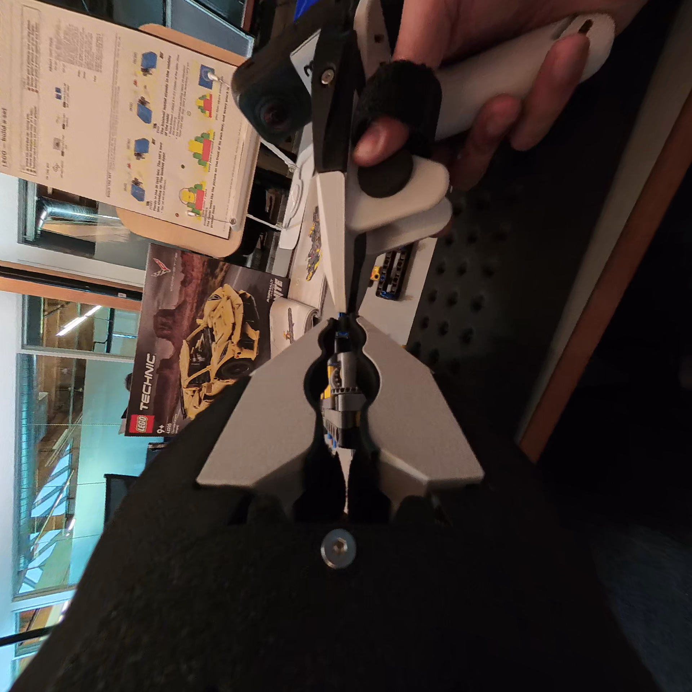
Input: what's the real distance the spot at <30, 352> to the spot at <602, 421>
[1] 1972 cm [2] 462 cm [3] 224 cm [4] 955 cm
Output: [2]
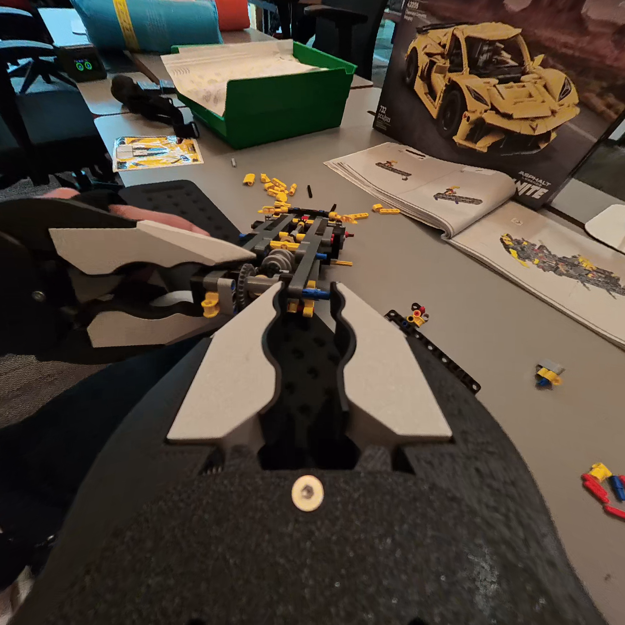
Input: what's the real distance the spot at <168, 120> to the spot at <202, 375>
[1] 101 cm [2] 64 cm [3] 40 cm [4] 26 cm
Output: [2]
